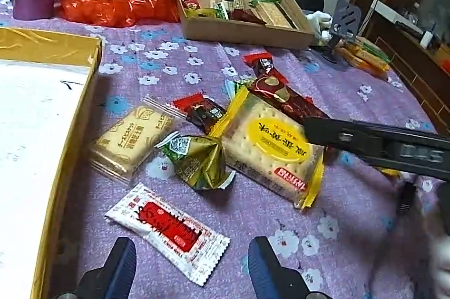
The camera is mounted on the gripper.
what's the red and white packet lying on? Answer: it's lying on a purple floral tablecloth.
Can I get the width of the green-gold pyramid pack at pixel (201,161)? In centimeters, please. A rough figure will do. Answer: approx. 4 centimeters
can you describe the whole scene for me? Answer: a bunch of individually wrapped snacks is scattered across a table with a flowery cloth. there's a box with a white inside on the left and another box holding more packets at the back. dark gripper tips poke in at the bottom, and a black device reaches in from the right.
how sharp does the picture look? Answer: a bit soft and grainy
